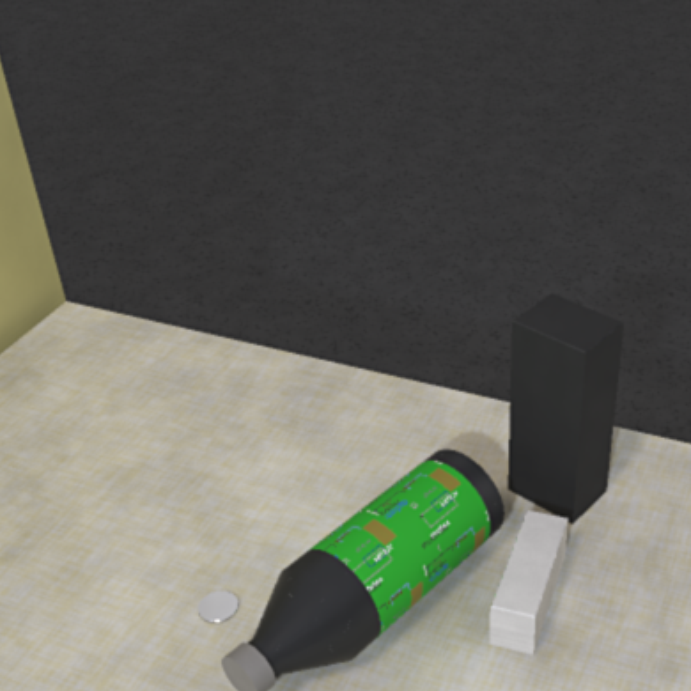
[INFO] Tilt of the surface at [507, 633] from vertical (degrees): 0 deg
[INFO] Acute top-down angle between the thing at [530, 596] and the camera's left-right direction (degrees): 68 deg
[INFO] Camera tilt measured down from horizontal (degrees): 35 deg
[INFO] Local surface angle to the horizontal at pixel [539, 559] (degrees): 0 deg
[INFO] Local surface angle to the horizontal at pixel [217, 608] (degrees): 0 deg
